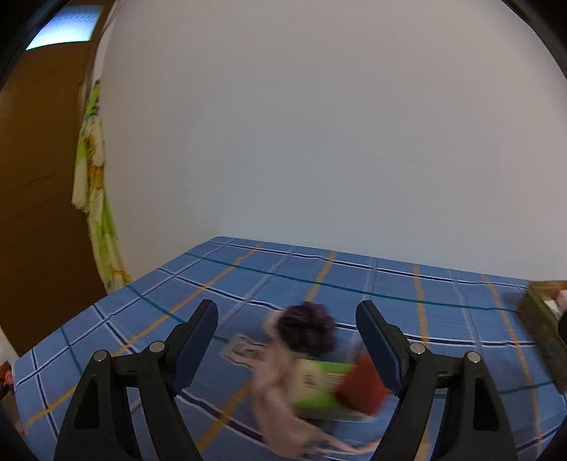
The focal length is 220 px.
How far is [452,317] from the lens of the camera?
0.215 meters

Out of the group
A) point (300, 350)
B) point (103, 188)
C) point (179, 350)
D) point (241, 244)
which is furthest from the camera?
point (103, 188)

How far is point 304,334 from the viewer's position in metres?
0.186

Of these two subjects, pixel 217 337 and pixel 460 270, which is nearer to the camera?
pixel 217 337

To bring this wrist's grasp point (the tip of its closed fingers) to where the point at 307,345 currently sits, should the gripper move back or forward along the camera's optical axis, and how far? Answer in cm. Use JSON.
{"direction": "forward", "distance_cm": 5.0}

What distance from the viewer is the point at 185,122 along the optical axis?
454 mm

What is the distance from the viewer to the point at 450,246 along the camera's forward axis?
0.317m

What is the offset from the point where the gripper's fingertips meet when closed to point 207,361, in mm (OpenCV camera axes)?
(-76, 82, 56)

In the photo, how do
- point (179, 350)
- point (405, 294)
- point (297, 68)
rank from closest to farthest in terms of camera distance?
point (179, 350) → point (405, 294) → point (297, 68)

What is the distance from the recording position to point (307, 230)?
430 millimetres

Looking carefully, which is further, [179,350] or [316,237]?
[316,237]

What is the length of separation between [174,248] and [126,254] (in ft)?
1.564

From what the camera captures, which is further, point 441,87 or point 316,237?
point 316,237

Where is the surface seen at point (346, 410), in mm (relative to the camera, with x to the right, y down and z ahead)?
(43, 114, 114)

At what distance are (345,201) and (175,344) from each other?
36.0 centimetres

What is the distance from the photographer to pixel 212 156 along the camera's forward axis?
1.507 ft

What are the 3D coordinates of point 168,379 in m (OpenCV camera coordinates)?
(-0.040, 0.047, 0.057)

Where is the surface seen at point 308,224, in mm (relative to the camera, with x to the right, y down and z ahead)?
(46, -38, 424)

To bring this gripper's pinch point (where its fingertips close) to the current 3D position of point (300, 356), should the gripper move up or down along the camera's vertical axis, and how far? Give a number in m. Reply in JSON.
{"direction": "down", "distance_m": 0.066}

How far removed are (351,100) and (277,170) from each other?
0.639ft

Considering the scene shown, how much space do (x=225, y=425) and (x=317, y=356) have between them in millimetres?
110

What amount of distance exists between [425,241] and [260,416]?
0.369 m

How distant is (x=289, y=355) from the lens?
17.5cm

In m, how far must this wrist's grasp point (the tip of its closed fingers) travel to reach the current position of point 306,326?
0.076

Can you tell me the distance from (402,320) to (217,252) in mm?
361

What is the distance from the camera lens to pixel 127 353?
178mm

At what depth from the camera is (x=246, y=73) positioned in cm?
35.0
